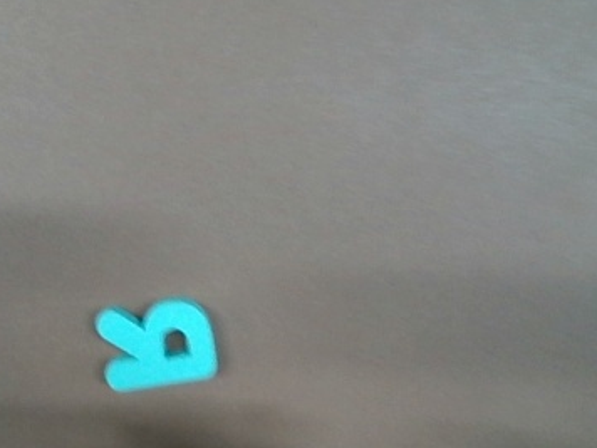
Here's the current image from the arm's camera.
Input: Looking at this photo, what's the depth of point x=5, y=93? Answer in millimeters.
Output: Point x=5, y=93 has a depth from the camera of 191 millimeters.
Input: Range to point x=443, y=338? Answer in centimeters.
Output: From the viewpoint of this photo, point x=443, y=338 is 21.5 centimeters away.
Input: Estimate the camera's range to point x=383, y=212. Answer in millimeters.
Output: The z-distance from the camera to point x=383, y=212 is 209 millimeters.
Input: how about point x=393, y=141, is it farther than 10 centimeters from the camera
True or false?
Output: true
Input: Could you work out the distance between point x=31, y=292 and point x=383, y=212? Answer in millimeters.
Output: The direct distance between point x=31, y=292 and point x=383, y=212 works out to 114 millimeters.
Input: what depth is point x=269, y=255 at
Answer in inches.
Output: The depth of point x=269, y=255 is 8.1 inches.
